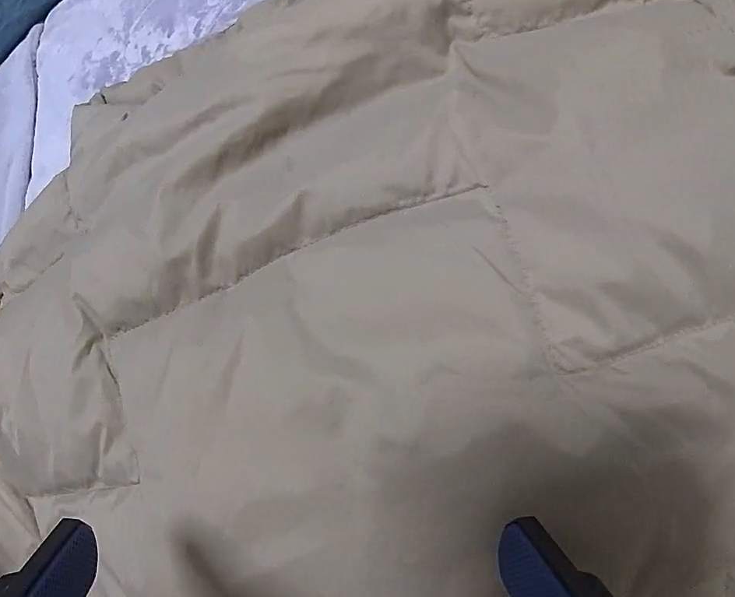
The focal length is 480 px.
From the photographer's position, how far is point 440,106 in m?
0.14

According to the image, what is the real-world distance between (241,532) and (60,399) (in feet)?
0.33

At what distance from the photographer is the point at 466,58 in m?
0.14

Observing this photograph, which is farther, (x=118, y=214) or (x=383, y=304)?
(x=118, y=214)

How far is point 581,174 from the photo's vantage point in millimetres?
122

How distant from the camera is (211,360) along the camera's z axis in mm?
142

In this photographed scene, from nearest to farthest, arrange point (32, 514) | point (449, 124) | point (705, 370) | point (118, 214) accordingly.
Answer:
point (705, 370) < point (449, 124) < point (118, 214) < point (32, 514)

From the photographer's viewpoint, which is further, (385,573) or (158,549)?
(158,549)

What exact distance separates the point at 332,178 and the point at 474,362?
0.07 metres

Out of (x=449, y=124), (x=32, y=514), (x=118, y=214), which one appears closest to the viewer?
(x=449, y=124)

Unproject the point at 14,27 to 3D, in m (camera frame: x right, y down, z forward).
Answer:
(-0.403, -0.367, 0.401)

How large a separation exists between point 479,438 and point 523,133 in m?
0.09

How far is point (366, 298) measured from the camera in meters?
0.13

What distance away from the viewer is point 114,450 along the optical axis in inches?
5.96

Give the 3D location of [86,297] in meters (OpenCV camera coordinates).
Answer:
(-0.107, -0.004, 0.162)

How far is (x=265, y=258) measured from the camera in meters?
0.14

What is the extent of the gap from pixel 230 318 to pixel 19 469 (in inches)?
6.16

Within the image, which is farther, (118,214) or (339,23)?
(118,214)

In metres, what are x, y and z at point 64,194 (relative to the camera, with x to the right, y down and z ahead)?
(-0.144, -0.058, 0.197)

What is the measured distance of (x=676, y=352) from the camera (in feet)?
0.35

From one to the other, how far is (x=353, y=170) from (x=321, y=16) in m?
0.06

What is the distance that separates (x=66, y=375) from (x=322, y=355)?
0.11 meters

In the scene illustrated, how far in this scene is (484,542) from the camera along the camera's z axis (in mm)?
111
